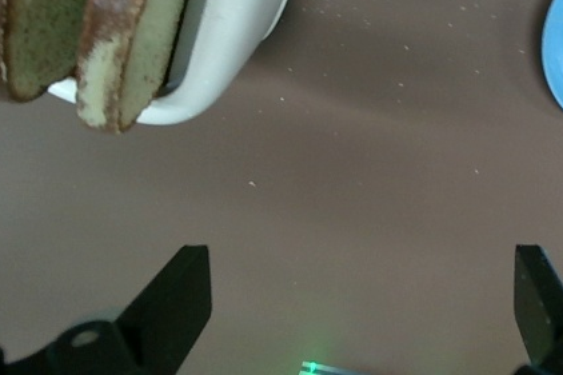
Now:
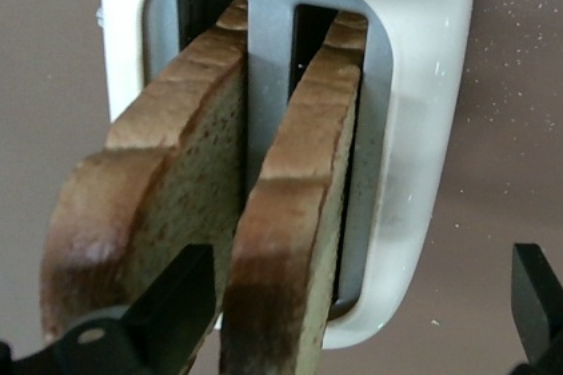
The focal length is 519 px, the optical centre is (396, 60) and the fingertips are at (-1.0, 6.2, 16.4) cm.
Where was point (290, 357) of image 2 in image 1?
[129, 30]
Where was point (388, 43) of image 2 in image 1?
out of view
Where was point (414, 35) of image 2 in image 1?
out of view
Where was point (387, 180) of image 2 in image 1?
out of view
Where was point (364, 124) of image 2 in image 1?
out of view
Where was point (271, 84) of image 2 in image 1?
out of view
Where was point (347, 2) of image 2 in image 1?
out of view
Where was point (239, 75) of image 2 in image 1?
out of view
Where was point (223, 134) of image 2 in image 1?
out of view
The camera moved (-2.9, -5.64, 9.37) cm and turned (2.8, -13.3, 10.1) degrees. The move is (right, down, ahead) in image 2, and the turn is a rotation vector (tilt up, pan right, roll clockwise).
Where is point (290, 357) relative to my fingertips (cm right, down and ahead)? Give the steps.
Match in image 1: (129, 30)
Lens distortion: small
With the camera's turn undone = (129, 30) rotated by (-2.8, 13.3, -10.1) degrees = (268, 90)
Parallax in y = 90 - 357 = -267 px
Pixels from centre = 90 - 60 = 30 px
Depth = (focal length * move down - pixels from centre * move ahead) / parallax = (519 * (-5.64) - 30 * 9.37) / (-267) = (-2927.16 - 281.1) / (-267) = -3208.26 / (-267) = 12.0 cm
Right of the camera = (x - centre x) * depth / focal length = (290 - 396) * 12.0 / 519 = -2.5 cm
Down from the camera = (y - centre y) * depth / focal length = (357 - 60) * 12.0 / 519 = 6.9 cm
Offset = (right, down, depth) - fingertips = (-2.5, 6.9, 12.0) - (-1.0, 6.2, 16.4) = (-1.5, 0.7, -4.4) cm
If I closed now, would that point be between the fingertips? maybe
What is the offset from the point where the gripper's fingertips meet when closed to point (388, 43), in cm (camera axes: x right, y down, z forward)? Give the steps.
Match in image 1: out of view, so can't triangulate
Estimated depth ~ 16.8 cm
Right of the camera = (x - centre x) * depth / focal length = (388 - 396) * 16.8 / 519 = -0.3 cm
Down from the camera = (y - centre y) * depth / focal length = (43 - 60) * 16.8 / 519 = -0.6 cm
Offset = (right, down, depth) - fingertips = (-0.3, -0.6, 16.8) - (-1.0, 6.2, 16.4) = (0.7, -6.8, 0.4) cm
If I closed now, would that point be between the fingertips? no
